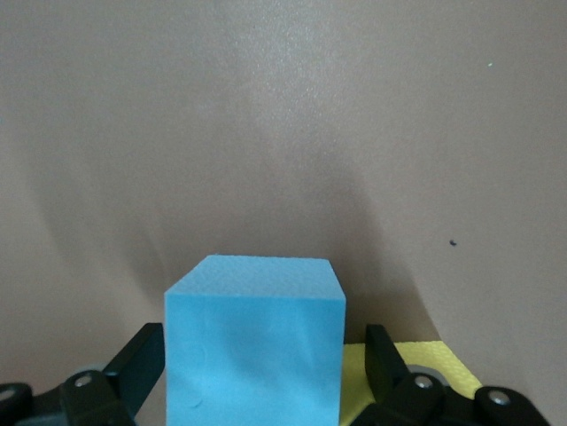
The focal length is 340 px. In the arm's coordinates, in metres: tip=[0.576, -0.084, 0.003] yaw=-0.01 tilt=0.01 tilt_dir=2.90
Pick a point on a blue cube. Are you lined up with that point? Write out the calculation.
Blue cube: at (254, 347)
Spot straight below the gripper: (264, 346)
Gap right in the image ≈ 0.001 m
Gap up in the image ≈ 0.024 m
Image right, in the arm's axes = (cos(yaw), sin(yaw)) = (cos(-0.01), sin(-0.01)) = (1.000, -0.010)
Image up, in the arm's axes = (-sin(yaw), cos(yaw)) = (0.010, 1.000)
Move = gap right × image right + gap up × image up = 0.001 × (1.000, -0.010) + 0.024 × (0.010, 1.000) = (0.001, 0.024) m
Goal = tip + move = (0.576, -0.084) + (0.001, 0.024) = (0.577, -0.060) m
Length of the move = √(0.001² + 0.024²) = 0.024 m
Lined up (within 0.02 m)? 0.024 ≥ 0.02, so no
